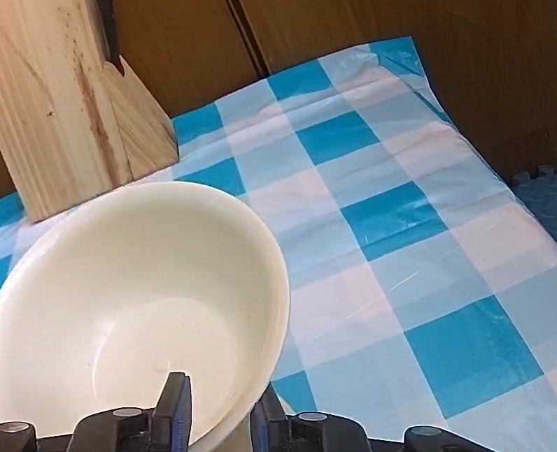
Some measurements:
| the spot at pixel 512,353 observed depth (cm) | 24.1 |
| depth to the spot at pixel 57,106 (cm) | 40.4 |
| d(the spot at pixel 259,92, the spot at pixel 57,106) (cm) | 19.5 |
